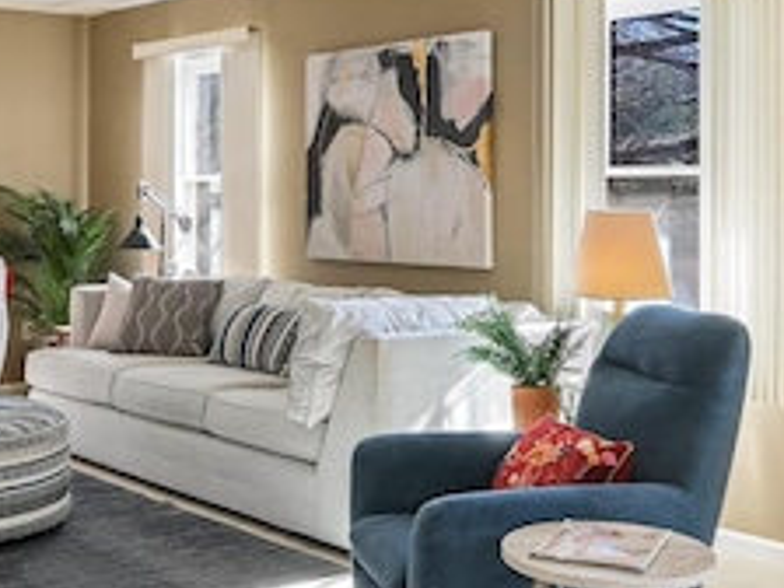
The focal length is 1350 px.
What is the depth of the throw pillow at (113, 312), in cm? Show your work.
Endpoints: (120, 276), (102, 350)
Real span: about 38.2 cm
Span in the image = sqrt((120 - 102)^2 + (350 - 276)^2) = 76 px
Distance = focal length * real span / span in the image = 1350 * 38.2 / 76 = 678.6 cm
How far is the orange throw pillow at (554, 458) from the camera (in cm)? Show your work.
Endpoints: (500, 461), (633, 452)
Real span: about 32.1 cm
Span in the image = sqrt((633 - 500)^2 + (461 - 452)^2) = 133 px
Distance = focal length * real span / span in the image = 1350 * 32.1 / 133 = 325.8 cm
